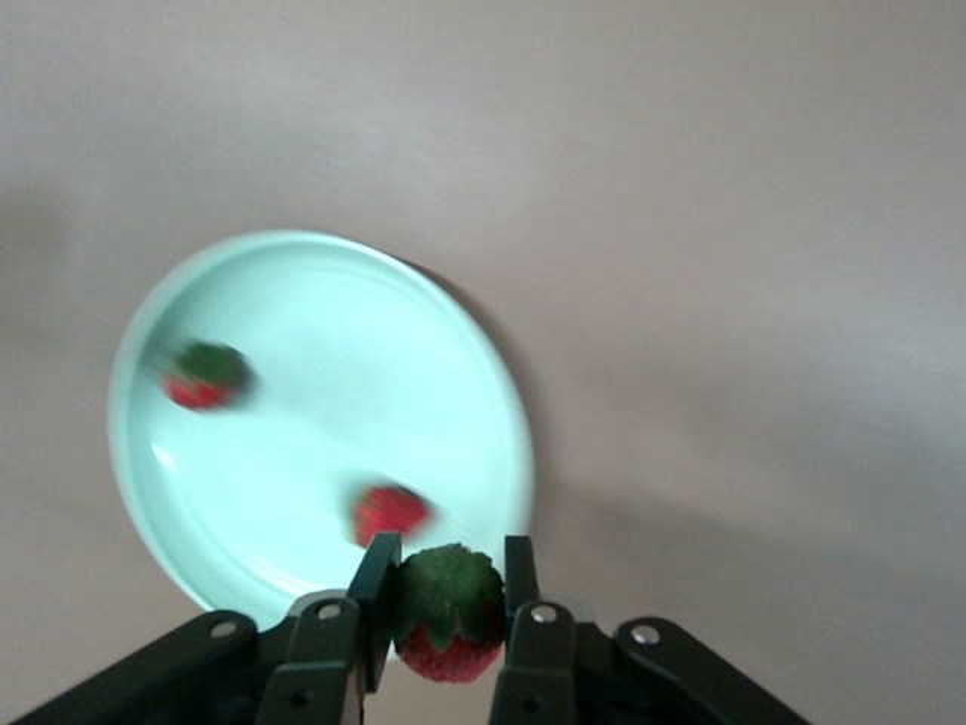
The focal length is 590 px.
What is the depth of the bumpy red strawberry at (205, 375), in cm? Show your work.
Physical size ≈ 3.3 cm
Edges: (174, 360), (239, 392)
Apparent size = sqrt((239 - 174)^2 + (392 - 360)^2) = 72 px
Distance = focal length * physical size / apparent size = 590 * 3.3 / 72 = 27.0 cm
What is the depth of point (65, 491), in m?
0.330
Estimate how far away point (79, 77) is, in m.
0.289
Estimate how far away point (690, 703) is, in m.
0.092
